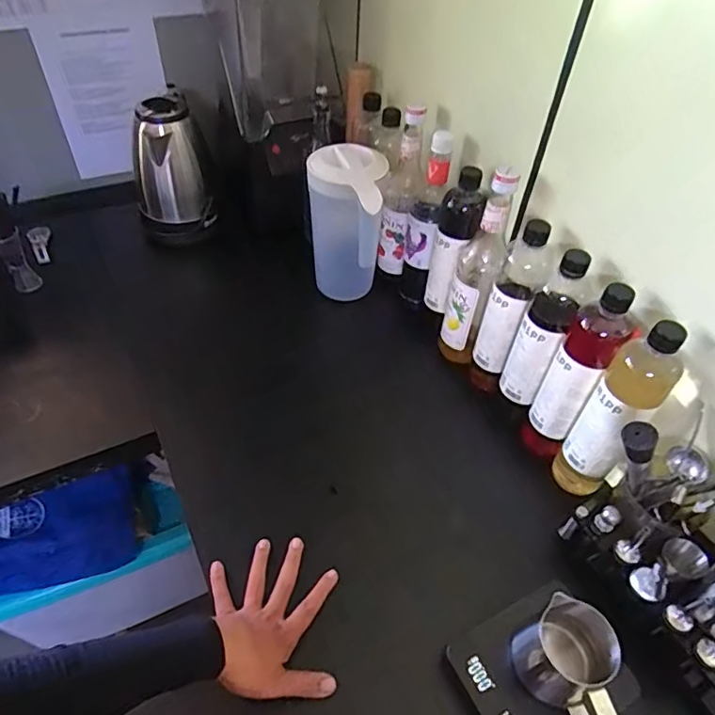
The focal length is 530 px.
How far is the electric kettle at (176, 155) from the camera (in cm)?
100.5
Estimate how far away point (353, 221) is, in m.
0.818
